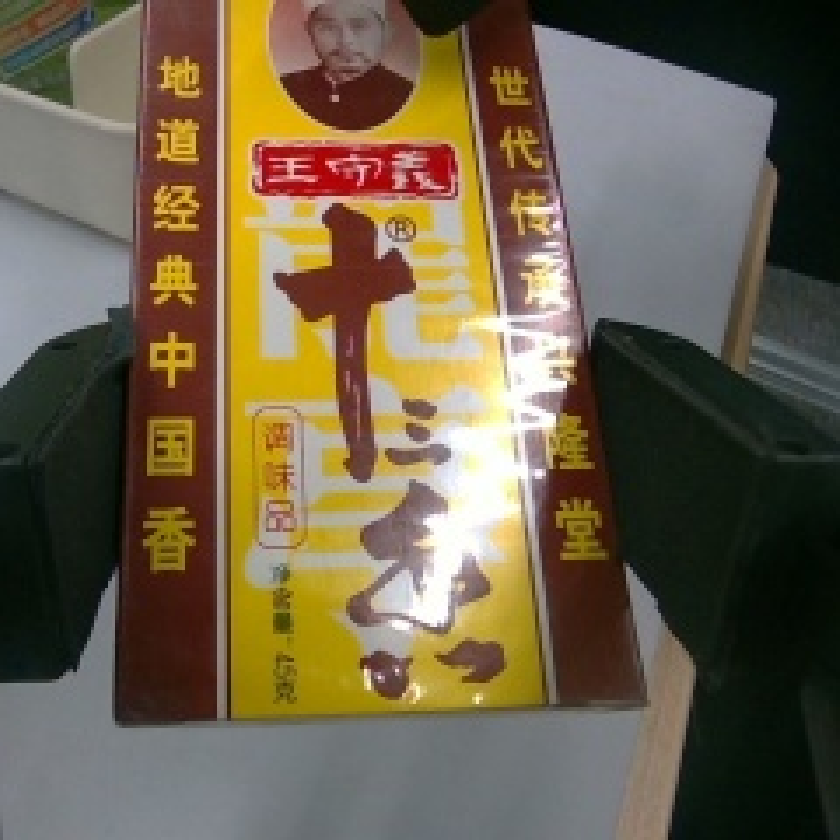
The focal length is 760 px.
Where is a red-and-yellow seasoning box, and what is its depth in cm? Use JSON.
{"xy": [372, 568], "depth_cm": 8.1}
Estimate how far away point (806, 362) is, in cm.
119.8
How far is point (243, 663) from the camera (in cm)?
7.6
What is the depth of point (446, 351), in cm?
9.0
